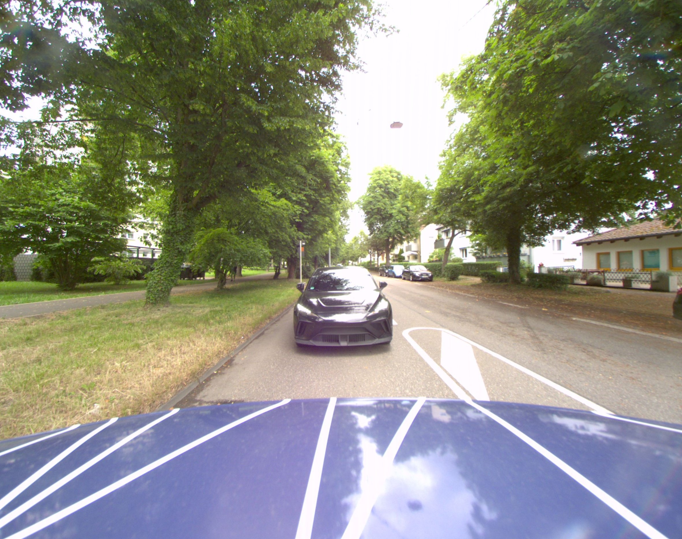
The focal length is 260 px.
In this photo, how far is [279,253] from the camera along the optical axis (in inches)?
584

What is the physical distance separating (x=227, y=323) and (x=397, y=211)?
32214 mm

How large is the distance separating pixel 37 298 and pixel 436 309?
53.3ft

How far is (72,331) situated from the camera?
547cm

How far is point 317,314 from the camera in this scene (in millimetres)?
4509

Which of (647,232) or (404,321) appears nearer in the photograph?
(404,321)

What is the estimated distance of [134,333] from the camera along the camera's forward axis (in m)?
5.34

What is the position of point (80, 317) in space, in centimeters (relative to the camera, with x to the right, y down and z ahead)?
(-714, 132, 699)

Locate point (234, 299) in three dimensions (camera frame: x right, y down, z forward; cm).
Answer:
(-458, 127, 1107)

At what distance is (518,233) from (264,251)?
13.2 metres

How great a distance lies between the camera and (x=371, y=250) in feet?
188

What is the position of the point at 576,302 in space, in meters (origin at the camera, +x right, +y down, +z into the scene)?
(9.18, 1.28, 10.52)

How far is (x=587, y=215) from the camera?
13687 mm

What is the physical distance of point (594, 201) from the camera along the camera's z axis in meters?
11.5

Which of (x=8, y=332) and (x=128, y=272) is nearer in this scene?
(x=8, y=332)

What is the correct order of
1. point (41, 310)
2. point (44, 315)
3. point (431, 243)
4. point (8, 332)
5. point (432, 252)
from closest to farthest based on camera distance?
point (8, 332), point (44, 315), point (41, 310), point (432, 252), point (431, 243)

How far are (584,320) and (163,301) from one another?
11.7m

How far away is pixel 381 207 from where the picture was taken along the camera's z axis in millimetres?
38499

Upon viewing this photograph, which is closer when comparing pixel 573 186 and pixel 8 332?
pixel 8 332

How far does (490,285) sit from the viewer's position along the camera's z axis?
638 inches

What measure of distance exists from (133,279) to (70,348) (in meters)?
20.7

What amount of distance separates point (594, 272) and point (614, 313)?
33.1 ft

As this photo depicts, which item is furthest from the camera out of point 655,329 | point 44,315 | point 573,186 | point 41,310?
point 573,186
